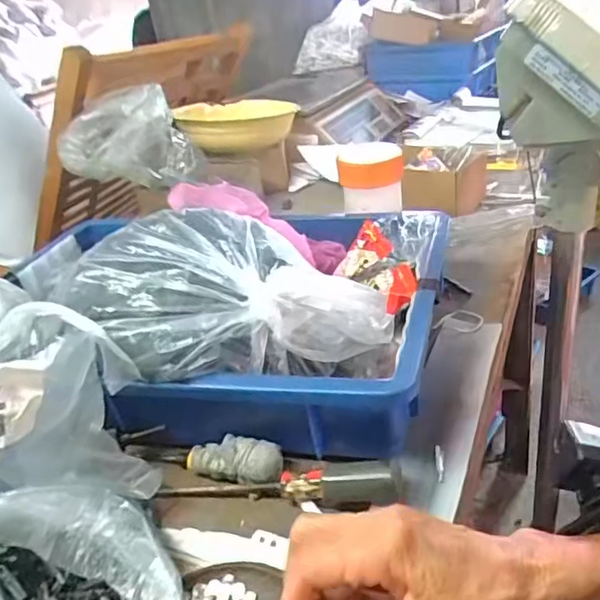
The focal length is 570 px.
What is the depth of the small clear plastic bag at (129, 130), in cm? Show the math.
Edges: (58, 154), (200, 154)
True span ~ 19.0 cm
Span in the image = 200 - 58 = 142 px
Depth = focal length * true span / span in the image = 570 * 19.0 / 142 = 76.3 cm
